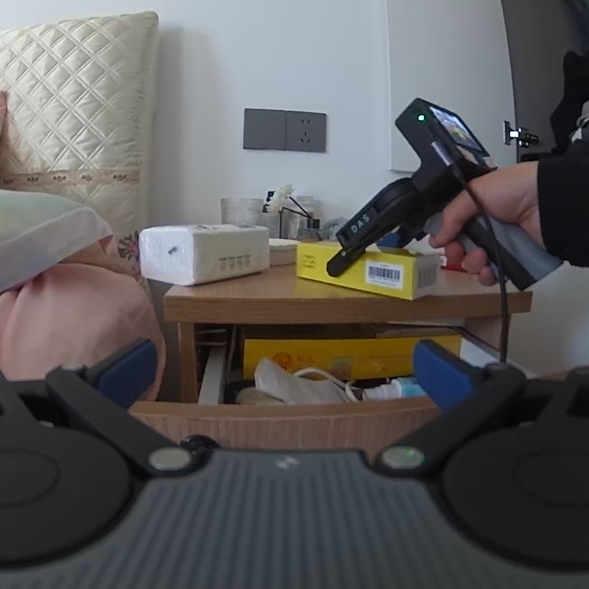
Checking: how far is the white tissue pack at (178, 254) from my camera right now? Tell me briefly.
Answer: 39.1 centimeters from the camera.
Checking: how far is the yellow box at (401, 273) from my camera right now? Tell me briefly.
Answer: 35.8 centimeters from the camera.
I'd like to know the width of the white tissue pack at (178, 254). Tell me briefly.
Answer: 5.8 centimeters or so.
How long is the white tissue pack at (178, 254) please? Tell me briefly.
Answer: Estimated 15.5 centimeters.
